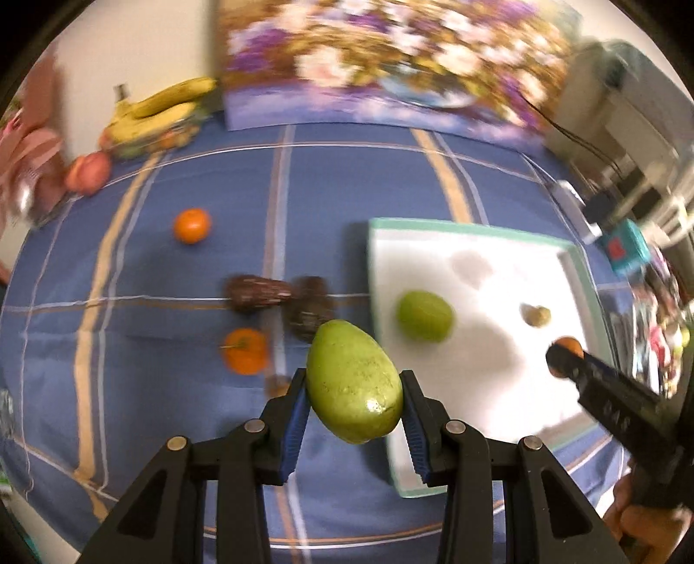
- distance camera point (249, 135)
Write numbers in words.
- Three hundred sixteen millimetres.
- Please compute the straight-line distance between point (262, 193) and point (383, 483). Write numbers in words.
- Three hundred four millimetres.
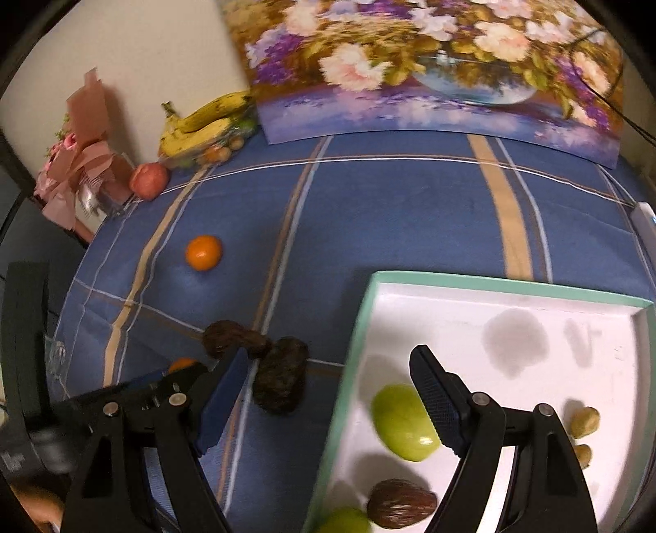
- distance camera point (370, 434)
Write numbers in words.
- One hundred thirty-nine millimetres.
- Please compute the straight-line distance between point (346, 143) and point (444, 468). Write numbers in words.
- Three hundred forty-nine millimetres.
